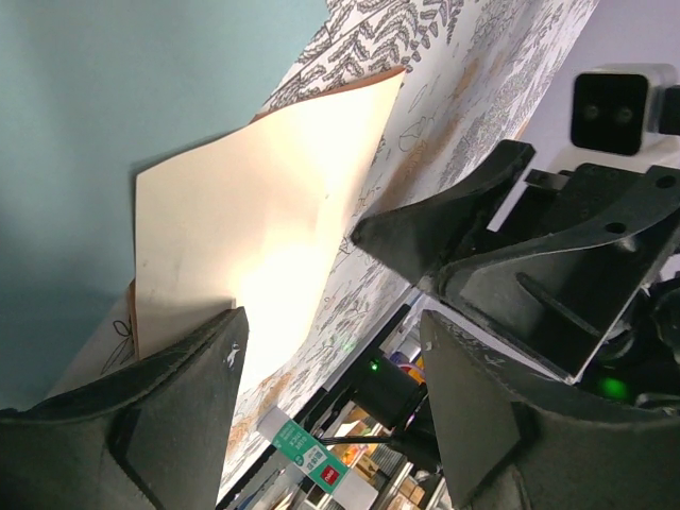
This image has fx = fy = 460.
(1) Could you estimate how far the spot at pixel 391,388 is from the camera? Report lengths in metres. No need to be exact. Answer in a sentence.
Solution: From the lens, the spot at pixel 391,388 is about 0.48 m away.
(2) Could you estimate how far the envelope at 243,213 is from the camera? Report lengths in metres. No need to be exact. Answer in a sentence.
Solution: From the lens, the envelope at 243,213 is about 0.12 m away.
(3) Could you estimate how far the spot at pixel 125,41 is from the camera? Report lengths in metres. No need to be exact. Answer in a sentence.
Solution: From the lens, the spot at pixel 125,41 is about 0.06 m away.
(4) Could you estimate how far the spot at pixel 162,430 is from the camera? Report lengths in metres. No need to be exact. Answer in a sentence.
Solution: From the lens, the spot at pixel 162,430 is about 0.08 m away.
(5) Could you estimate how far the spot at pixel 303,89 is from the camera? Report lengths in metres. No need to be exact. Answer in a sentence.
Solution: From the lens, the spot at pixel 303,89 is about 0.11 m away.
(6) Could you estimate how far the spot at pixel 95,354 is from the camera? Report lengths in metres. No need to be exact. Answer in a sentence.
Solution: From the lens, the spot at pixel 95,354 is about 0.10 m away.
